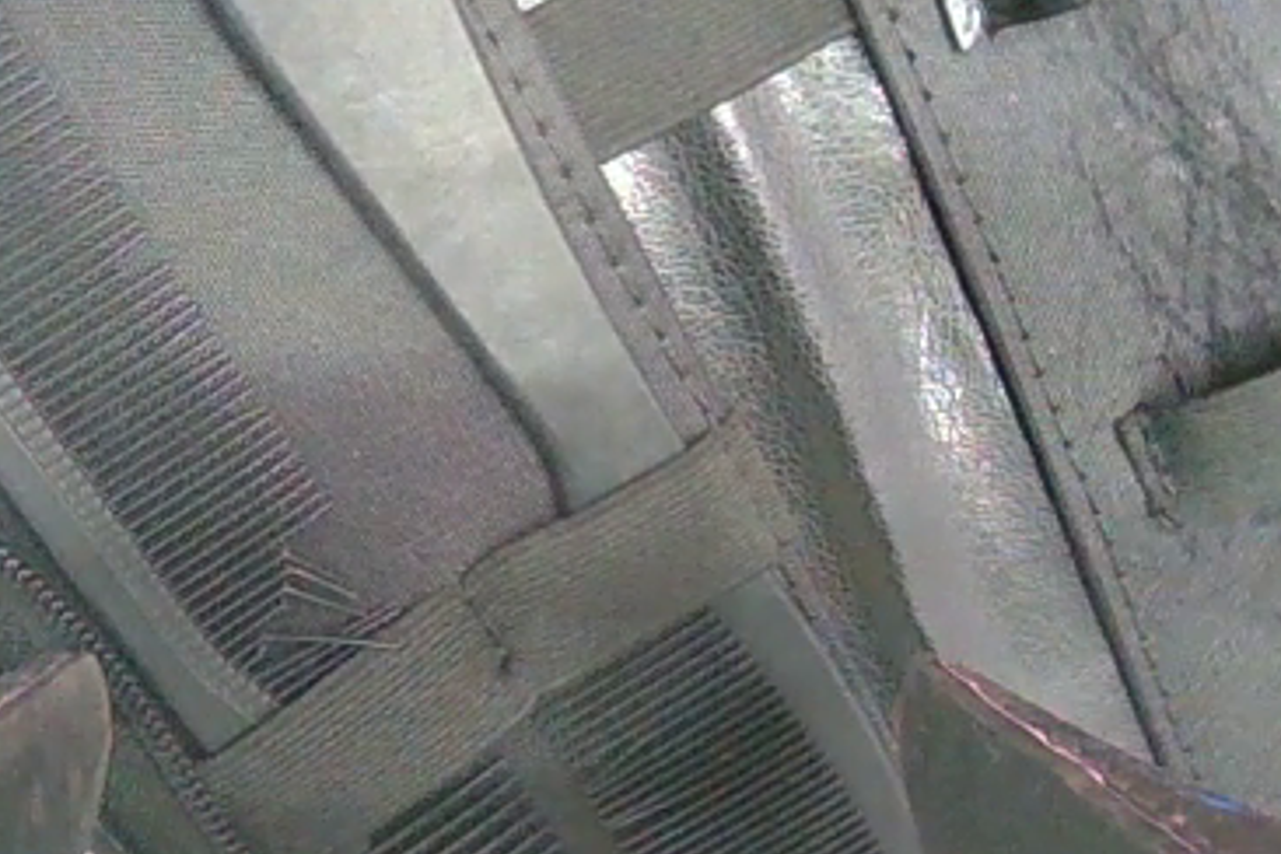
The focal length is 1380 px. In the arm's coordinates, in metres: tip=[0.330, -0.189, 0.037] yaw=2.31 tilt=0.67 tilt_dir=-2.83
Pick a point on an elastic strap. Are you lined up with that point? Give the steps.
Elastic strap: pixel (512, 638)
Where the gripper would land if lowered straight down: (474, 658)
Offset right in the picture ≈ 0.004 m
Offset up in the picture ≈ 0.002 m
Picture right, in the arm's axes = (cos(yaw), sin(yaw)) = (cos(2.31), sin(2.31)) = (-0.674, 0.739)
Picture up, in the arm's axes = (-sin(yaw), cos(yaw)) = (-0.739, -0.674)
Move = offset right × picture right + offset up × picture up = 0.004 × (-0.674, 0.739) + 0.002 × (-0.739, -0.674) = (-0.004, 0.002) m
New position = tip + move = (0.330, -0.189) + (-0.004, 0.002) = (0.326, -0.187) m
Distance to move = √((-0.004)² + 0.002²) = 0.004 m
Lined up (within 0.02 m)? 0.004 < 0.02, so yes
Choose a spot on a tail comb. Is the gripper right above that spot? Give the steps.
Tail comb: pixel (421, 166)
Where the gripper would land if lowered straight down: (474, 658)
Offset right in the picture ≈ -0.005 m
Offset up in the picture ≈ 0.055 m
Picture right, in the arm's axes = (cos(yaw), sin(yaw)) = (cos(2.31), sin(2.31)) = (-0.674, 0.739)
Picture up, in the arm's axes = (-sin(yaw), cos(yaw)) = (-0.739, -0.674)
Move = offset right × picture right + offset up × picture up = -0.005 × (-0.674, 0.739) + 0.055 × (-0.739, -0.674) = (-0.037, -0.041) m
New position = tip + move = (0.330, -0.189) + (-0.037, -0.041) = (0.293, -0.230) m
Distance to move = √((-0.037)² + (-0.041)²) = 0.055 m
Lined up (within 0.02 m)? 0.055 ≥ 0.02, so no
